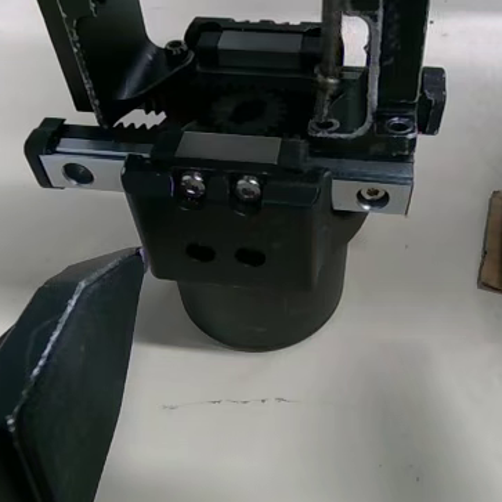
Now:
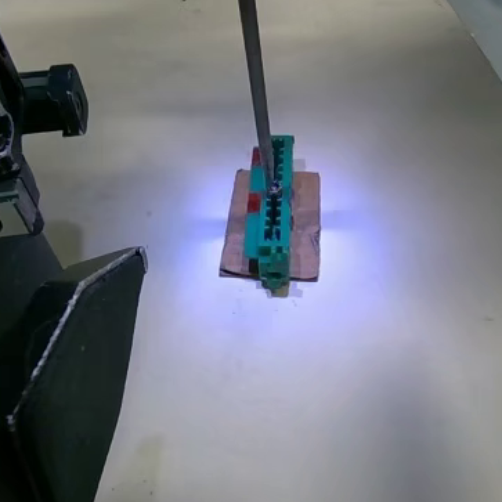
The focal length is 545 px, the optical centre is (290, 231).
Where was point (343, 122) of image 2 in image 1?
out of view
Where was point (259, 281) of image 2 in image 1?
out of view
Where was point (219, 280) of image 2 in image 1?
[478, 292]
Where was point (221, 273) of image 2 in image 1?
[481, 285]
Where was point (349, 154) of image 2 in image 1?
out of view
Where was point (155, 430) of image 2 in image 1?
[423, 420]
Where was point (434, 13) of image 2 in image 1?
out of view
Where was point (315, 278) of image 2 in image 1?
out of view
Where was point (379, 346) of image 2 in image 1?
out of view
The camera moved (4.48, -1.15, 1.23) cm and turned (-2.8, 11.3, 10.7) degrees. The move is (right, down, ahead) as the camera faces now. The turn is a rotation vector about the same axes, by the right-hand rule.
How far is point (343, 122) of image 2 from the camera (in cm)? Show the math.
In image 1: out of view, so can't triangulate
Estimated depth ~ 19.4 cm
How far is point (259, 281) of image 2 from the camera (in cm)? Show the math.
In image 1: out of view, so can't triangulate
Estimated depth ~ 15.4 cm
